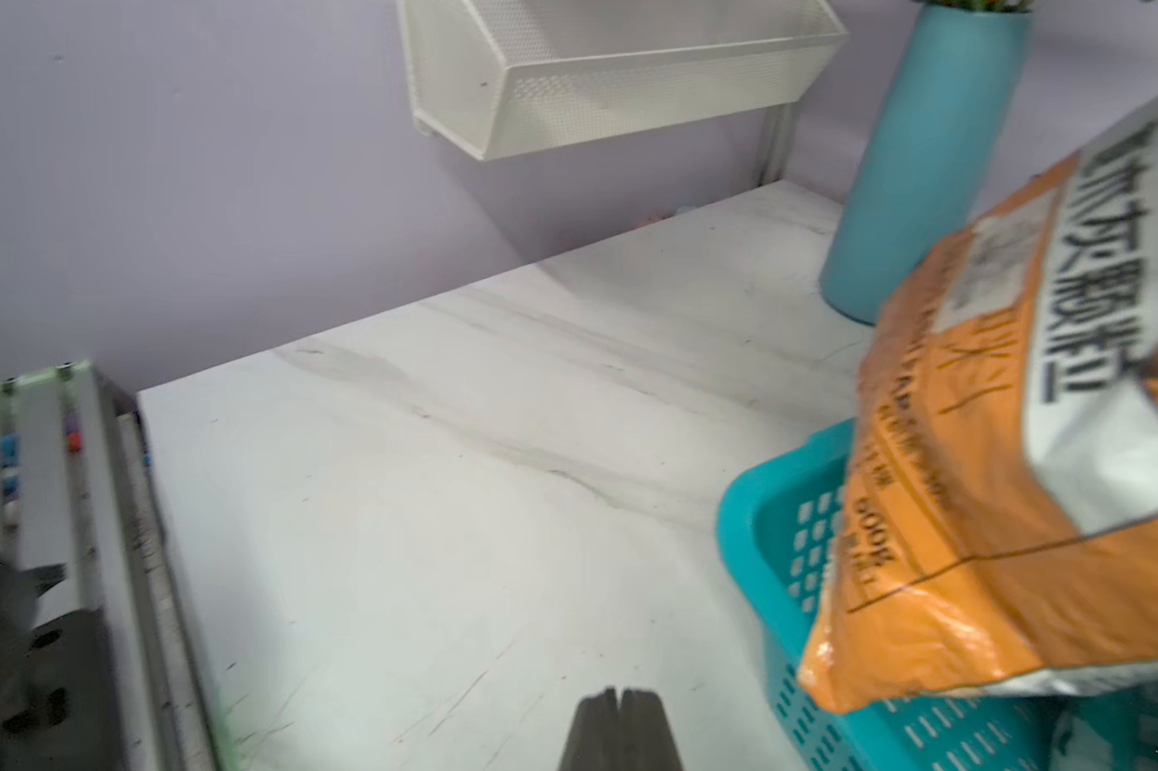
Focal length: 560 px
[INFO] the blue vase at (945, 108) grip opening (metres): 0.084
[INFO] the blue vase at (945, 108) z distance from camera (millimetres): 382
